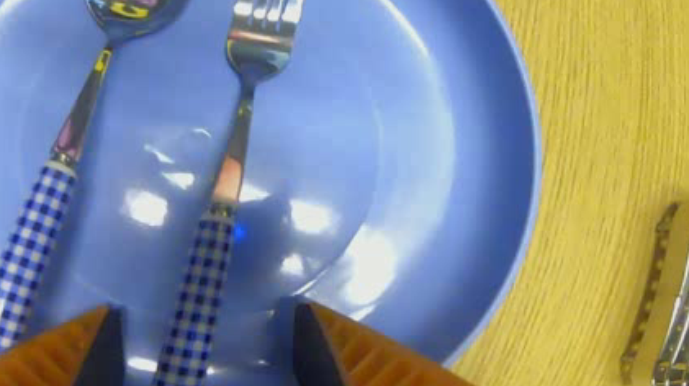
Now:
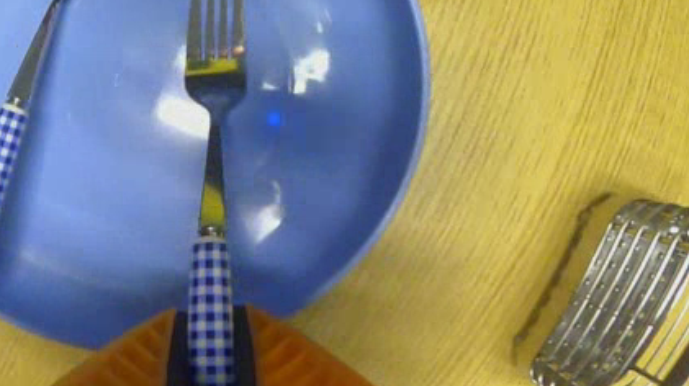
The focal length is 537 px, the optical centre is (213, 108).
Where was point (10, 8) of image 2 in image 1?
[46, 60]
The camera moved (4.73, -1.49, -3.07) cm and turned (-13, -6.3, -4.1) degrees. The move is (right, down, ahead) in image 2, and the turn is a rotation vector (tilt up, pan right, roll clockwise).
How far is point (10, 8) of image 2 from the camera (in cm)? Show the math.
In image 1: (46, 60)
Lens distortion: too large to triangulate
Depth ≈ 19.3 cm
